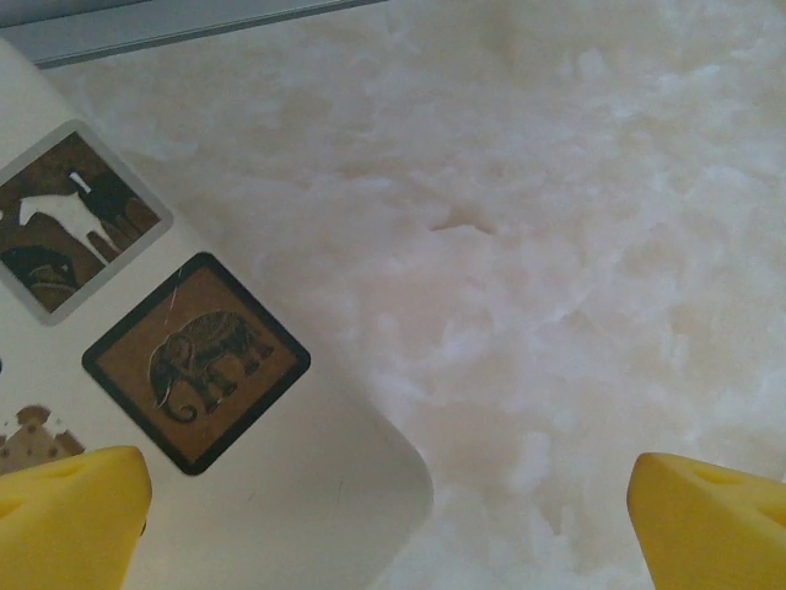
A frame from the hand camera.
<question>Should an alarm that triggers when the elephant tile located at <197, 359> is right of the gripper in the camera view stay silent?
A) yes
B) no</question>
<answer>A</answer>
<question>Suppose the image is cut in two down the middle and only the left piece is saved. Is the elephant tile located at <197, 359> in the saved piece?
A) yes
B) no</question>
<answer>A</answer>
